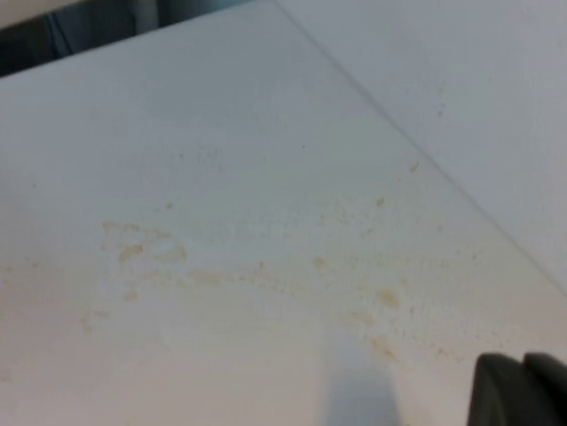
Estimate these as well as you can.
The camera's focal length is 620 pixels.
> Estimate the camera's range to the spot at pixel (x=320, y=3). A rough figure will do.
63 cm
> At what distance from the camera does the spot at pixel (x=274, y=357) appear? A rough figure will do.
44 cm
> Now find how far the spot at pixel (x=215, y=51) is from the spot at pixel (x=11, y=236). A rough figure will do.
28 cm
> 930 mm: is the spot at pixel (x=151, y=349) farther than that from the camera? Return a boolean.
false
